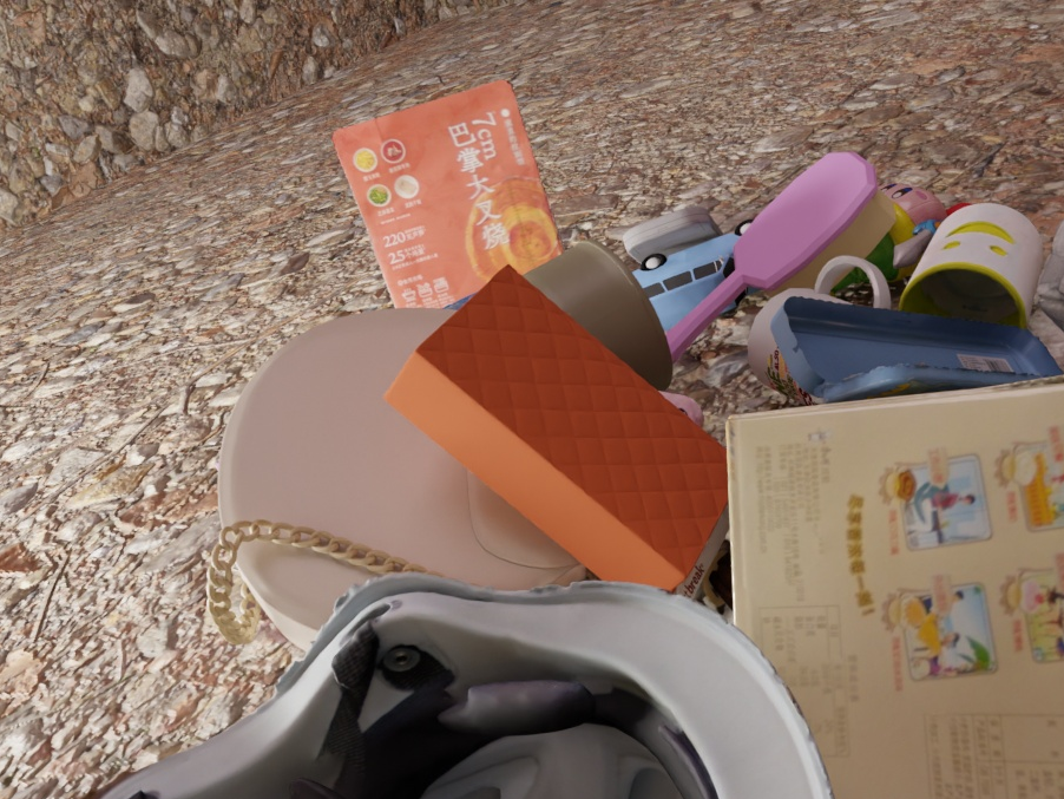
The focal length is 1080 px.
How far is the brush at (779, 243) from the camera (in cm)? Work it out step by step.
Edges: (666, 337), (879, 184)
True size across the view ≈ 20.4 cm
Size in the image = √((879 − 666)² + (337 − 184)²) = 262 px
Distance = focal length × true size / size in the image = 1080 × 20.4 / 262 = 84.1 cm
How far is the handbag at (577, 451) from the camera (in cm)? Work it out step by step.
Edges: (437, 329), (716, 561)
True size across the view ≈ 19.4 cm
Size in the image = √((716 − 437)² + (561 − 329)²) = 363 px
Distance = focal length × true size / size in the image = 1080 × 19.4 / 363 = 57.7 cm
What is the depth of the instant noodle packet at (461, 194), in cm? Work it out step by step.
Edges: (413, 106), (475, 291)
True size across the view ≈ 17.4 cm
Size in the image = √((475 − 413)² + (291 − 106)²) = 195 px
Distance = focal length × true size / size in the image = 1080 × 17.4 / 195 = 96.4 cm
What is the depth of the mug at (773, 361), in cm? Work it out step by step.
Edges: (868, 260), (765, 384)
True size across the view ≈ 10.8 cm
Size in the image = √((868 − 765)² + (384 − 260)²) = 161 px
Distance = focal length × true size / size in the image = 1080 × 10.8 / 161 = 72.4 cm
